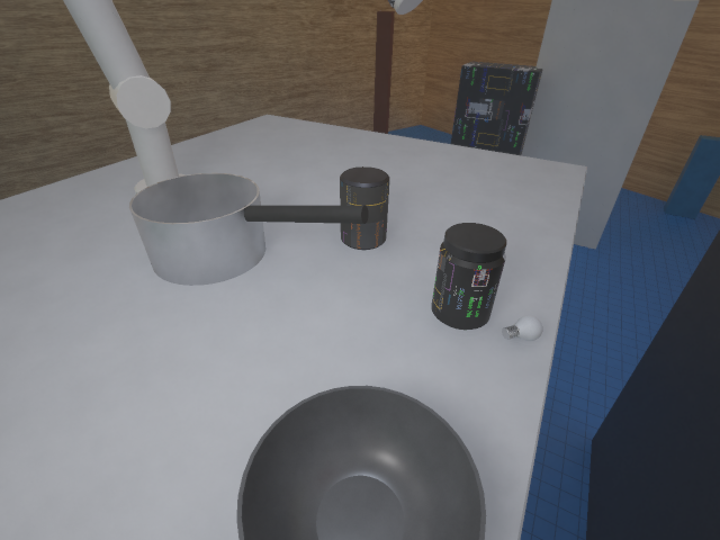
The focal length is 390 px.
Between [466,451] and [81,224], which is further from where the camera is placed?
[81,224]

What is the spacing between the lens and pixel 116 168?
88.8 cm

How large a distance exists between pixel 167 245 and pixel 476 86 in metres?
2.114

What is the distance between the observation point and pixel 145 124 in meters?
0.639

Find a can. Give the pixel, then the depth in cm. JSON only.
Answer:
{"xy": [370, 195], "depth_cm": 55.8}

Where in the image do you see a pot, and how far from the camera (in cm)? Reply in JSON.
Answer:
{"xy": [218, 237], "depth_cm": 50.4}

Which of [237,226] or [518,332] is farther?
[237,226]

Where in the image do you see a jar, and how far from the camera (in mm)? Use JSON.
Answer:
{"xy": [468, 275], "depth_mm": 417}

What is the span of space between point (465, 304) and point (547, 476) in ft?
3.694

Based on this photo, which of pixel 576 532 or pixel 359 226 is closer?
pixel 359 226

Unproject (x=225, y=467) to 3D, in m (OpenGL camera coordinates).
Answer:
(-0.112, -0.165, -0.328)

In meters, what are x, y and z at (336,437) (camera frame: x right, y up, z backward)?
(-0.019, -0.140, -0.330)

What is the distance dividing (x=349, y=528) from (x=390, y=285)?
307 mm

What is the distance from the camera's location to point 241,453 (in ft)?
1.109

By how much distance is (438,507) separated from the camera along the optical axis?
11.33 inches

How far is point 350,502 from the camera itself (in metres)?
0.303

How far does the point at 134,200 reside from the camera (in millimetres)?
534

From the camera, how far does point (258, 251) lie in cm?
57.2

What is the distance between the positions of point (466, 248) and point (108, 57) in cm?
59.3

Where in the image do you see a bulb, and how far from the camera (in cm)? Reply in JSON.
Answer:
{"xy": [524, 329], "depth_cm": 43.9}

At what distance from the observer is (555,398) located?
1.494 m
